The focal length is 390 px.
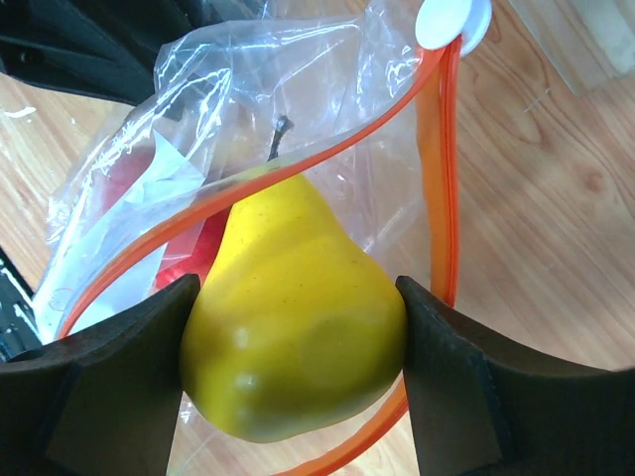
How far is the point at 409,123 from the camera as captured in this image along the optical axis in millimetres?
204

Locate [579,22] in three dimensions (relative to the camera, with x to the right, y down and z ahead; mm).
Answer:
(91, -73, 131)

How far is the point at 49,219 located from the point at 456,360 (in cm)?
33.3

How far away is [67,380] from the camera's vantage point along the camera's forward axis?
0.066 metres

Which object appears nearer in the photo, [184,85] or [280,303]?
[280,303]

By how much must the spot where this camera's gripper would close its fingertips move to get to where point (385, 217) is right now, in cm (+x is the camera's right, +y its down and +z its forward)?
(4.6, -3.0, 6.7)

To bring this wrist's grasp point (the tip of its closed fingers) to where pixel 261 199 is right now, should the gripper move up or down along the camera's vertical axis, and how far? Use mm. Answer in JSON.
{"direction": "up", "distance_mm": 32}

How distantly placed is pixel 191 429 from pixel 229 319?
0.812 ft

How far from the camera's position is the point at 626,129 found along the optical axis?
172 mm

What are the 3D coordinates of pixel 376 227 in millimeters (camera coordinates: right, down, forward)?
(35, -4, 219)

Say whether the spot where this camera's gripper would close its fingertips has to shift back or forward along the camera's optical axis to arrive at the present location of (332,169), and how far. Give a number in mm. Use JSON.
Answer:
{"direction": "forward", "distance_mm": 70}

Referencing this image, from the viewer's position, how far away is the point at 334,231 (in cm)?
12.4

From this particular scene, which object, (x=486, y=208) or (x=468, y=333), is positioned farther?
(x=486, y=208)

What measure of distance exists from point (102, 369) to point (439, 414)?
0.255ft

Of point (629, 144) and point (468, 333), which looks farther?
point (629, 144)

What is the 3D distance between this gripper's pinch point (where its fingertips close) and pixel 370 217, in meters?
0.085

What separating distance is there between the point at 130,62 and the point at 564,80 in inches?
7.79

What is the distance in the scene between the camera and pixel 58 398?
0.064 metres

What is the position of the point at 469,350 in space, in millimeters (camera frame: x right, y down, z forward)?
(32, 24, 79)

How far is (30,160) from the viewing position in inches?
11.83

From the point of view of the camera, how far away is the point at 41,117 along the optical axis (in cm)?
28.8

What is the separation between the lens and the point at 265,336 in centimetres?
10.0

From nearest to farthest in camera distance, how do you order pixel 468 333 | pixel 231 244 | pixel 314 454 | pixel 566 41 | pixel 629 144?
1. pixel 468 333
2. pixel 231 244
3. pixel 566 41
4. pixel 629 144
5. pixel 314 454

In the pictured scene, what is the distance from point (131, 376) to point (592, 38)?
17.4cm

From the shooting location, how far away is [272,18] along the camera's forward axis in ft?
0.679

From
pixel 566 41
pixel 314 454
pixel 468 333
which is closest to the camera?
pixel 468 333

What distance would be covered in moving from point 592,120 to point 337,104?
12.2cm
